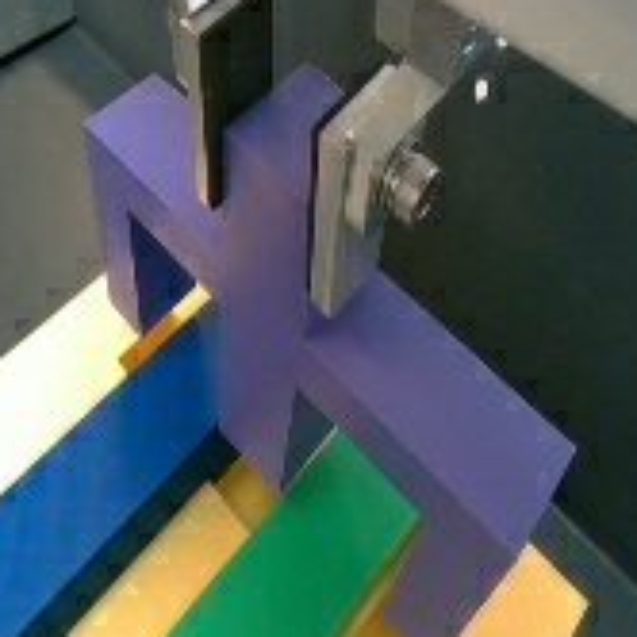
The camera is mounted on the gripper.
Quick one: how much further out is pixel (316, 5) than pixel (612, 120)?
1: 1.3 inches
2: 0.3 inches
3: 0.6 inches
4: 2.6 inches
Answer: 4
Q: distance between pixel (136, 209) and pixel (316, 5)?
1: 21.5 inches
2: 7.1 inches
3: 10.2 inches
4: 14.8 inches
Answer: 2
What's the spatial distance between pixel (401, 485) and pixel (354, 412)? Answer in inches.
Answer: 0.7 inches.
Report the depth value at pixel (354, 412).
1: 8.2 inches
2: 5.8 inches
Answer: 2
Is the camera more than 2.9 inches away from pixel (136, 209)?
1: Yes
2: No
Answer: 1
